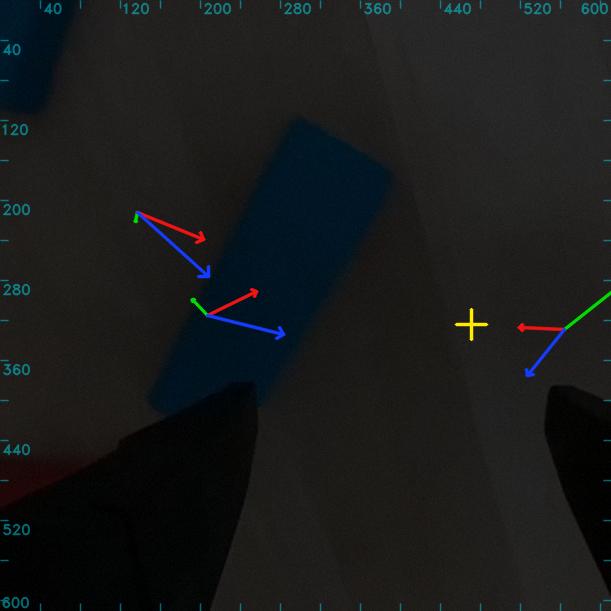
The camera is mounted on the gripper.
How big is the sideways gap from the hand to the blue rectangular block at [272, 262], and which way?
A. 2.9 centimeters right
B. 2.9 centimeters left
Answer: B
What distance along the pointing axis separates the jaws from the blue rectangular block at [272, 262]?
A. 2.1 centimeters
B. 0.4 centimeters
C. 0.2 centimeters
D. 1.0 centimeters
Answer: A
